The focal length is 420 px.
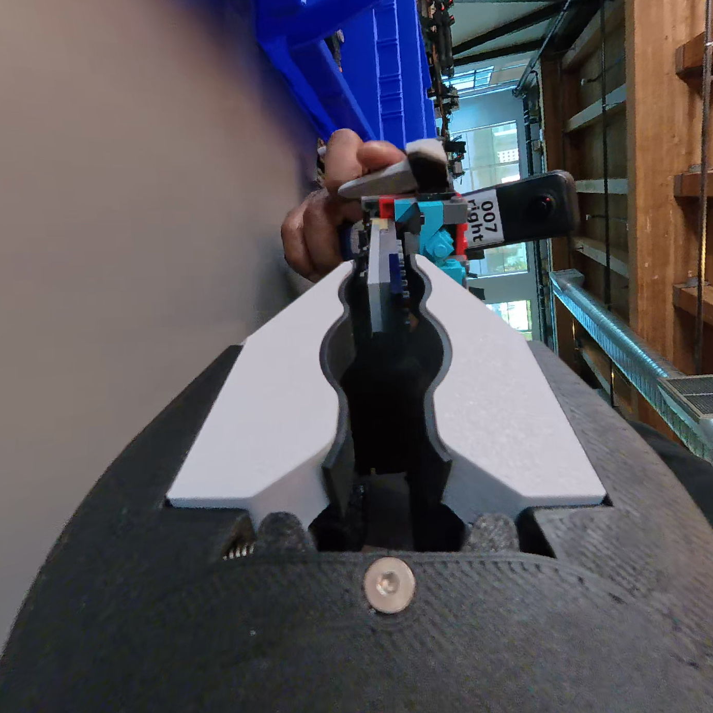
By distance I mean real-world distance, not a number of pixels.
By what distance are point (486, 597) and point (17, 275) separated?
6.34 inches

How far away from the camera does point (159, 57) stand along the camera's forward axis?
0.198 metres

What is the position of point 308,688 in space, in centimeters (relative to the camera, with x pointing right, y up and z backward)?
(-0.4, -3.3, -4.8)

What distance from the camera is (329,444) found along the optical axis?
0.247 feet

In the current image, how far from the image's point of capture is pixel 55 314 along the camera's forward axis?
0.152m

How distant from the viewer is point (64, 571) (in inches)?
2.48

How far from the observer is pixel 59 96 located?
0.151 metres

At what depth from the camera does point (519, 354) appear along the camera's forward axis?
8.9 cm

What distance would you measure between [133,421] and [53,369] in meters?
0.040

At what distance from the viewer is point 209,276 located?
0.232 m

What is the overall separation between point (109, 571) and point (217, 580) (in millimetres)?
17

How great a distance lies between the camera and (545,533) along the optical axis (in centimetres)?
6.1

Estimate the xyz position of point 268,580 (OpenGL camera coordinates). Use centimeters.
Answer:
(-1.0, -2.6, -5.6)

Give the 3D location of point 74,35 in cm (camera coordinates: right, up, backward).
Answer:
(-10.9, 12.7, -15.6)

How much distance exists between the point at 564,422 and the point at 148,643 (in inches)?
2.66

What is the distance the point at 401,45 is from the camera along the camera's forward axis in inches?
17.76
